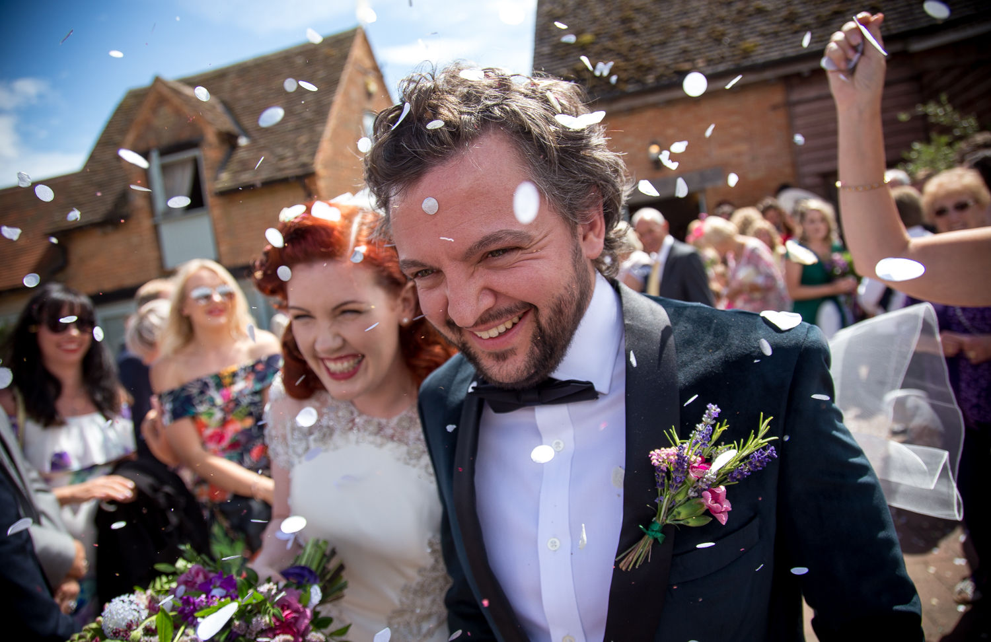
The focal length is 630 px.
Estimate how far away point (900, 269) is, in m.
0.658
